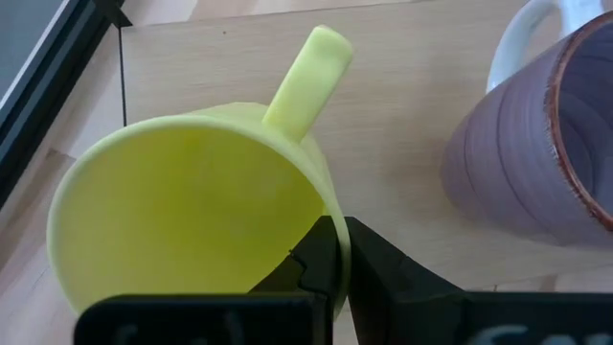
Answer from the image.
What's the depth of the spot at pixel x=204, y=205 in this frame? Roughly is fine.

Roughly 15 centimetres.

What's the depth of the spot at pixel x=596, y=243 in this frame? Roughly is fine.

Roughly 11 centimetres.

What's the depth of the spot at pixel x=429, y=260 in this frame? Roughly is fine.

Roughly 20 centimetres.

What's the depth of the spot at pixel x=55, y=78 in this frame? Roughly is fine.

Roughly 22 centimetres.

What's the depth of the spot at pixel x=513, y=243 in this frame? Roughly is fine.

Roughly 21 centimetres.

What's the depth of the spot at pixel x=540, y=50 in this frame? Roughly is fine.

Roughly 23 centimetres.

